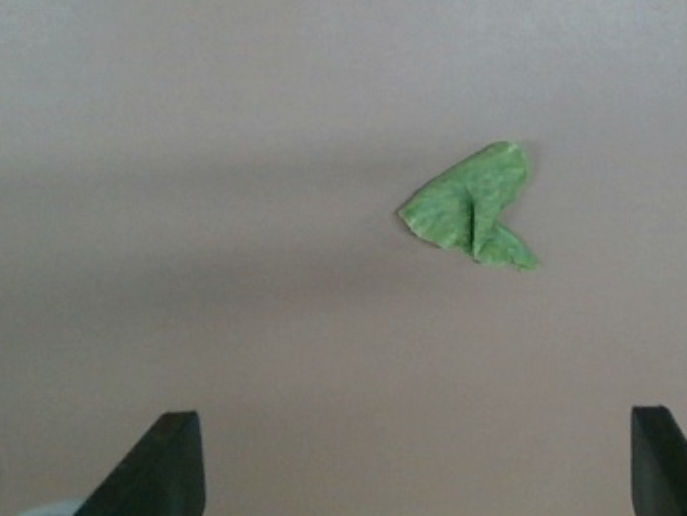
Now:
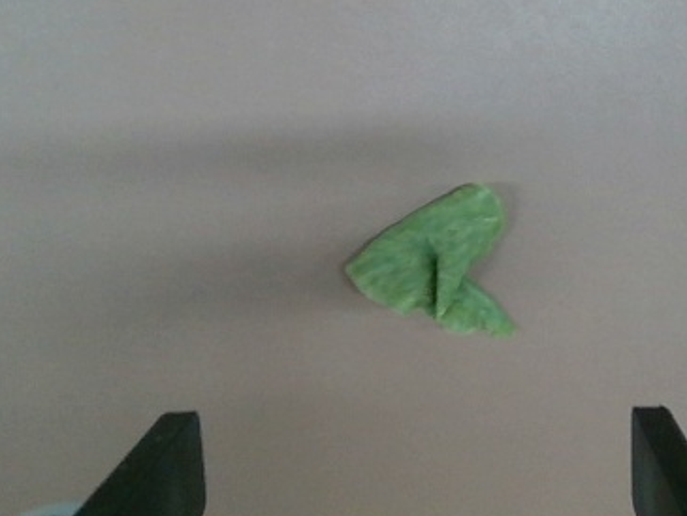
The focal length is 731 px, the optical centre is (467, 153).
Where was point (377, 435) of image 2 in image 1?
[423, 356]
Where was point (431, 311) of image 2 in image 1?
[469, 249]
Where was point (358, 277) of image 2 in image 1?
[409, 219]
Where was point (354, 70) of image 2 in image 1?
[404, 48]
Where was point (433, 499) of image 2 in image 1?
[470, 410]
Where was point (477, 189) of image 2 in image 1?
[506, 145]
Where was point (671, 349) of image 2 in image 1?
[668, 280]
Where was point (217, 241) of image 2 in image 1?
[290, 192]
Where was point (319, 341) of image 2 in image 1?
[374, 276]
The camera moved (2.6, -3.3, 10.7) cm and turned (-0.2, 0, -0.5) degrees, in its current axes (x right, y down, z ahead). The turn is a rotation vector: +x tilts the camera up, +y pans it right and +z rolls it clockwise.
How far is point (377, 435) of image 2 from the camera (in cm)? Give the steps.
Match in image 1: (423, 356)
Lens distortion: small
With the camera's turn undone = (423, 356) rotated by (0.2, 0, 0.5) degrees = (421, 353)
Parallax in y = 353 - 435 = -82 px
Pixels from centre = 353 - 153 = 200 px
Depth = (focal length × move down - pixels from centre × move ahead) / parallax = (731 × (-3.3) - 200 × 10.7) / (-82) = (-2412.3 - 2140) / (-82) = -4552.3 / (-82) = 55.5 cm
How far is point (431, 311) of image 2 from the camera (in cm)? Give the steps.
Match in image 1: (469, 249)
Lens distortion: small
With the camera's turn undone = (469, 249) rotated by (0.2, 0, 0.5) degrees = (468, 246)
Parallax in y = 246 - 311 = -65 px
Pixels from centre = 246 - 153 = 93 px
Depth = (focal length × move down - pixels from centre × move ahead) / parallax = (731 × (-3.3) - 93 × 10.7) / (-65) = (-2412.3 - 995.1) / (-65) = -3407.4 / (-65) = 52.4 cm
